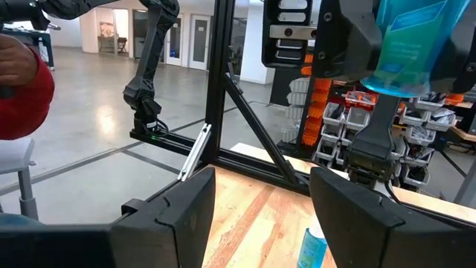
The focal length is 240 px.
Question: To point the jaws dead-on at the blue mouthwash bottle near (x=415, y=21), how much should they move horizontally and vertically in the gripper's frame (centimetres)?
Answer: Right: 7.5 cm; up: 6.6 cm

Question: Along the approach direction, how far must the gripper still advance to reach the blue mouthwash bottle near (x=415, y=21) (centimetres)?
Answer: Roughly 3.3 cm

